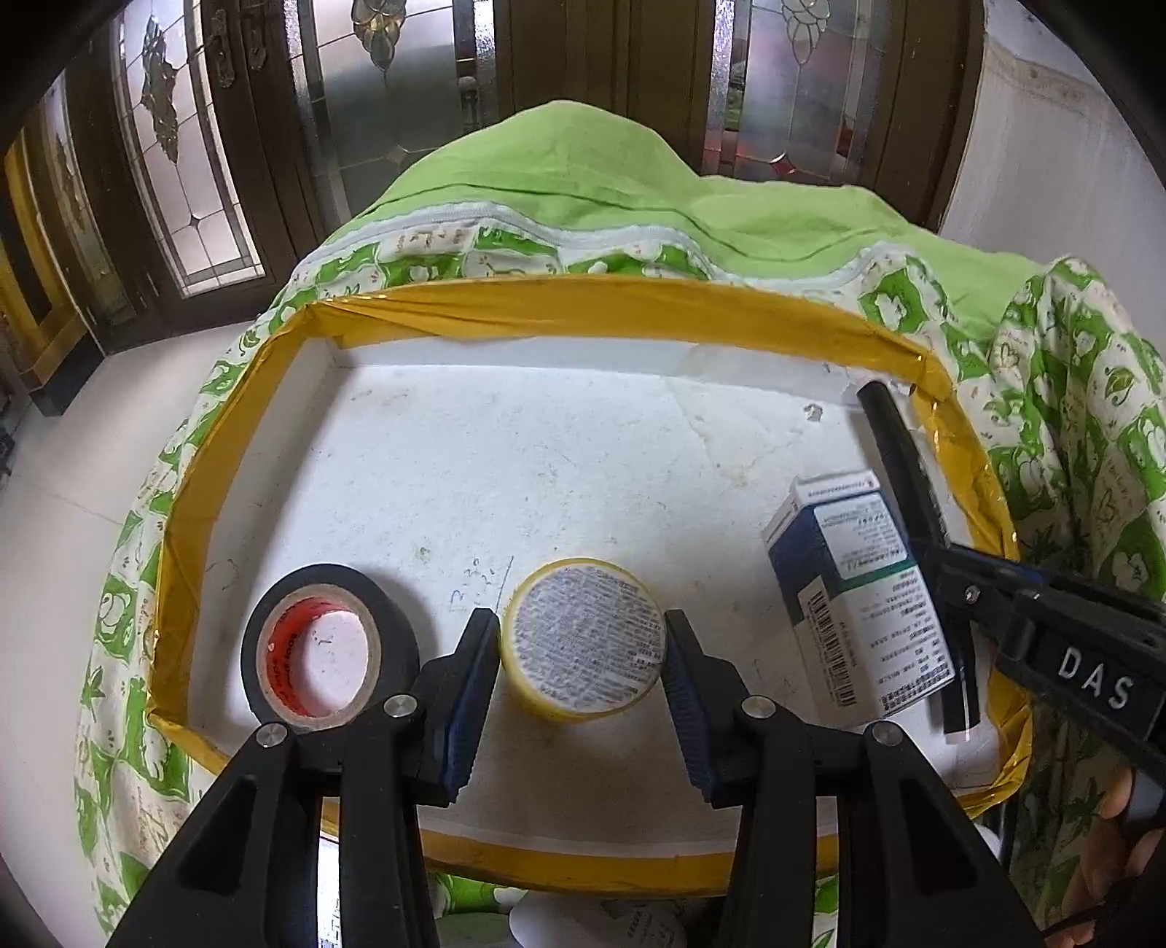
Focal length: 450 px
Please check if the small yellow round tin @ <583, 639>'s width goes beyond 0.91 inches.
Yes
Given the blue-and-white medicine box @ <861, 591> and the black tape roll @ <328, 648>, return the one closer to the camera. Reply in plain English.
Between the black tape roll @ <328, 648> and the blue-and-white medicine box @ <861, 591>, the nearer to the camera turns out to be the blue-and-white medicine box.
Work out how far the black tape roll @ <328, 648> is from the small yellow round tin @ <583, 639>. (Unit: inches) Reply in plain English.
The real-world distance between the black tape roll @ <328, 648> and the small yellow round tin @ <583, 639> is approximately 3.6 inches.
